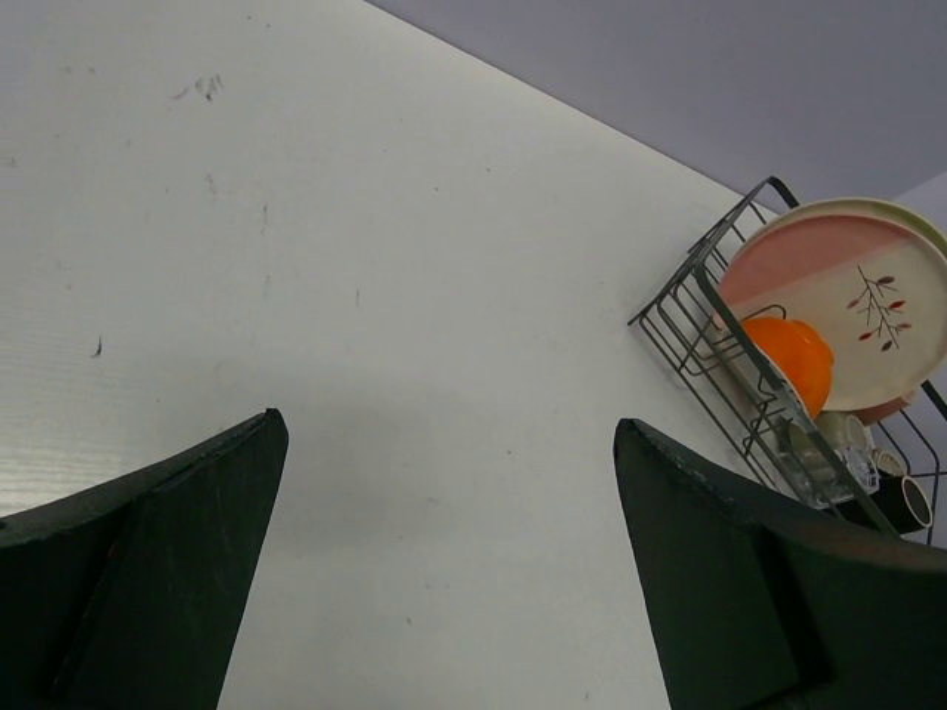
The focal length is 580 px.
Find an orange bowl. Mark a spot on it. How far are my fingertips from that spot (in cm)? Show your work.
Where the fingertips would meet: at (448, 427), depth ≈ 14.9 cm
Orange bowl: at (790, 343), depth ≈ 51.3 cm
Ahead = object depth - fingertip depth = 51.3 - 14.9 = 36.4 cm
Right of the fingertips ≈ 29.1 cm
Down from the fingertips ≈ -3.1 cm
Straight-line distance = √(ahead² + right² + down²) = √(36.4² + 29.1² + (-3.1)²) = 46.7 cm
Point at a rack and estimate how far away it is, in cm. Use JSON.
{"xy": [688, 321], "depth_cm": 62.9}
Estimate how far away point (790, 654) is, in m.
0.068
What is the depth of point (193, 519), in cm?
10.2
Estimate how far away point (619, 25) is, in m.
0.573
